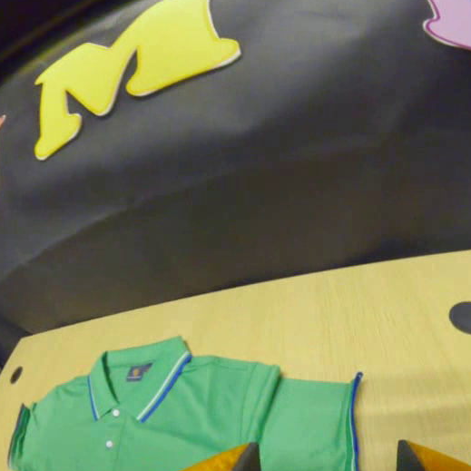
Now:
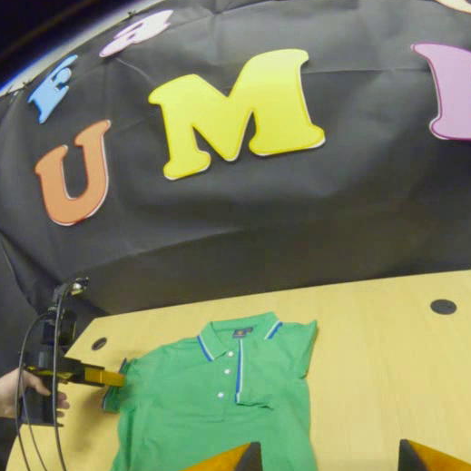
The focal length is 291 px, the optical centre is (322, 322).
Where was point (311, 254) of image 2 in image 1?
[237, 233]
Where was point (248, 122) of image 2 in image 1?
[129, 61]
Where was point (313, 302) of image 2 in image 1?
[250, 311]
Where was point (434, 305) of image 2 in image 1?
[453, 316]
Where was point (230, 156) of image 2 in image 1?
[103, 108]
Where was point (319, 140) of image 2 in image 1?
[232, 54]
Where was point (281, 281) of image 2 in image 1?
[201, 280]
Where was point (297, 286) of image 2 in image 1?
[225, 285]
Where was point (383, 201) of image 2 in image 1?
[352, 132]
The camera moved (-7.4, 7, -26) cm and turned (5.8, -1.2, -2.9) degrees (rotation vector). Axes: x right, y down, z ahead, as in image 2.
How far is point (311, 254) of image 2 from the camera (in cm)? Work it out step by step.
Same point in image 1: (237, 233)
Lens distortion: too large to triangulate
Depth ≈ 62.8 cm
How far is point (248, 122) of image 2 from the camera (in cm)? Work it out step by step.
Same point in image 1: (129, 61)
Lens distortion: too large to triangulate
Depth ≈ 43.1 cm
